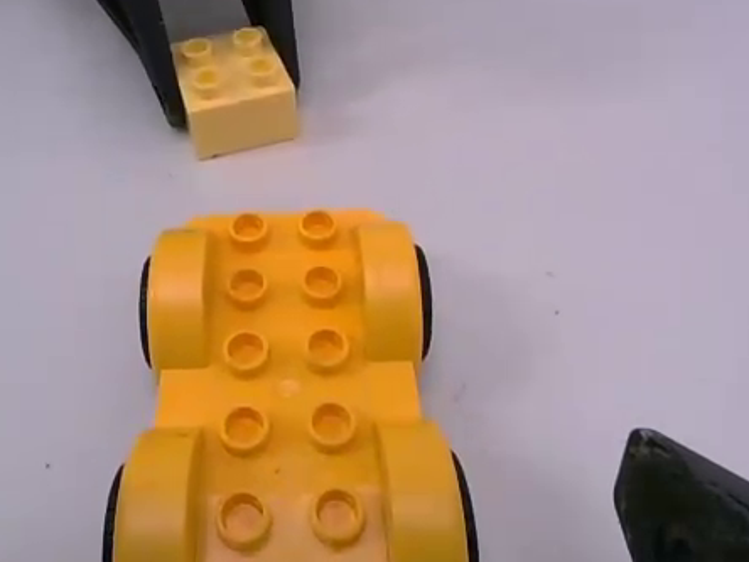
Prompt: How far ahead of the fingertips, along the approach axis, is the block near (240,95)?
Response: About 11.9 centimetres.

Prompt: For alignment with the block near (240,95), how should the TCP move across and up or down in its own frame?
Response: Go 1.6 centimetres left and 2.4 centimetres up.

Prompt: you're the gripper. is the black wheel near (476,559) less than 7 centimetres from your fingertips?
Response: yes

